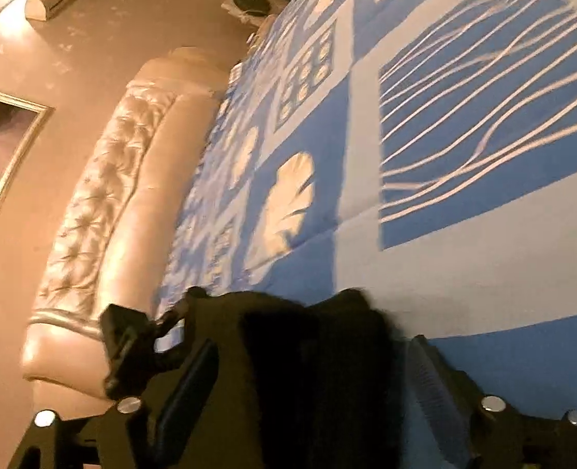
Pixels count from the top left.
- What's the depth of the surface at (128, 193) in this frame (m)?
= 1.282
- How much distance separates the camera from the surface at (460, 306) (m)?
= 0.109
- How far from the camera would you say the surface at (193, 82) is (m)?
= 1.543
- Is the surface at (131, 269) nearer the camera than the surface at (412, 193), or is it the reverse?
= surface at (412, 193)
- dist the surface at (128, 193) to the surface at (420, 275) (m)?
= 1.397
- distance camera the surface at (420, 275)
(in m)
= 0.134
